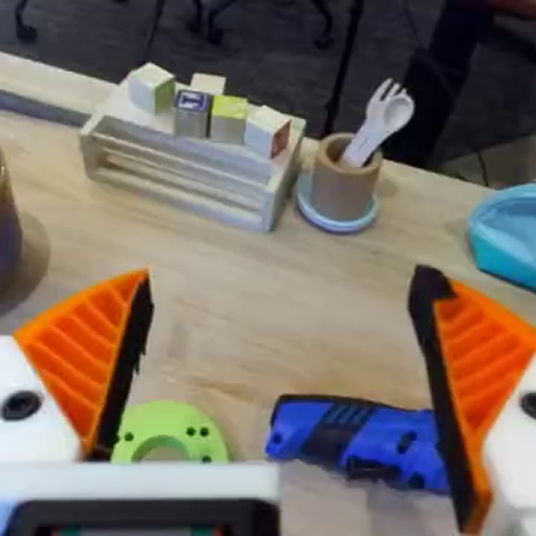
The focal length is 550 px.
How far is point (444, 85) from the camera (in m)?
1.38
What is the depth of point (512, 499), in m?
0.10
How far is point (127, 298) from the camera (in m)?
0.16
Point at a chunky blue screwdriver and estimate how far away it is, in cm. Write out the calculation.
Pixel: (359, 441)
Edge pixels: (355, 478), (367, 401)
Span in the image = √((367 − 355)² + (478 − 401)²) = 78 px
True span ≈ 4.9 cm
Depth = focal length × true span ÷ span in the image = 550 × 4.9 ÷ 78 = 34.6 cm
